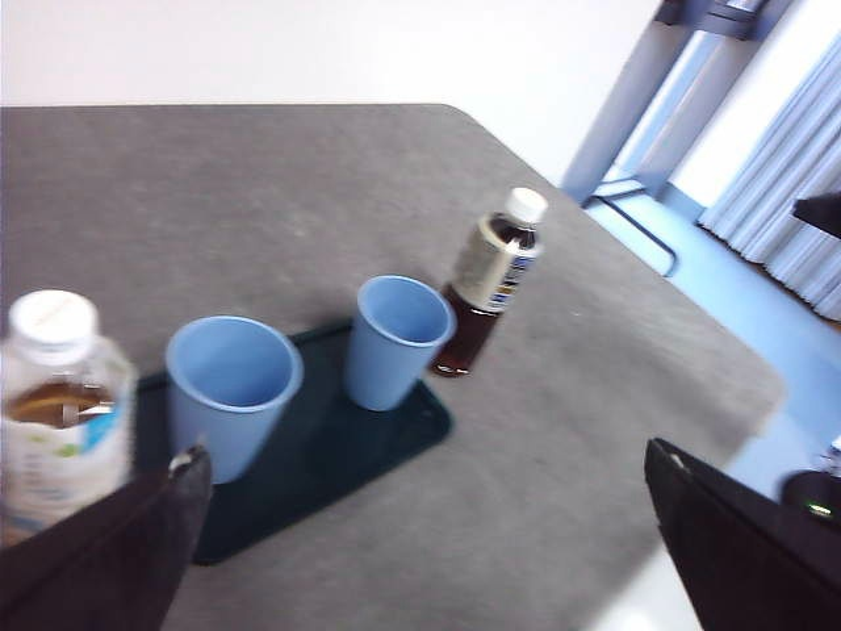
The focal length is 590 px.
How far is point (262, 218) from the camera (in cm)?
70.9
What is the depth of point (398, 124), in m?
1.05
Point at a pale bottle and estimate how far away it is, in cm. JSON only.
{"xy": [53, 395], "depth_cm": 26.9}
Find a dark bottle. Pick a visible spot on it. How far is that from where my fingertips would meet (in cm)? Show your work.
Where the fingertips would meet: at (435, 460), depth ≈ 12.3 cm
Dark bottle: at (489, 276), depth ≈ 54.0 cm
Ahead = object depth − fingertip depth = 54.0 − 12.3 = 41.7 cm
Right of the fingertips ≈ 5.2 cm
Down from the fingertips ≈ -6.6 cm
Total distance = √(ahead² + right² + down²) = √(41.7² + 5.2² + (-6.6)²) = 42.5 cm
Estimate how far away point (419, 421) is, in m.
0.57
